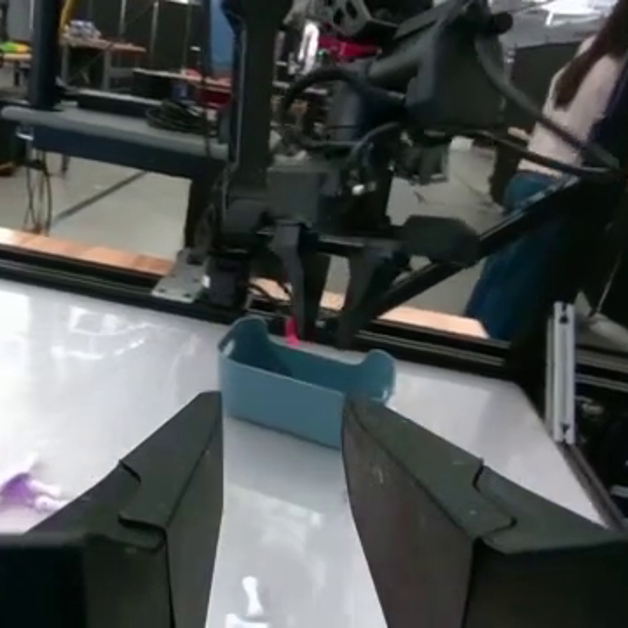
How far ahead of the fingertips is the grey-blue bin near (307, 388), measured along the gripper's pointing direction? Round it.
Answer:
Around 32 cm forward.
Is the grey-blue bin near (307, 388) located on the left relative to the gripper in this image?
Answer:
no
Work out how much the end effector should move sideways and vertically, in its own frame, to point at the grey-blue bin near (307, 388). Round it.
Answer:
You'd move 5 cm right and 15 cm down.
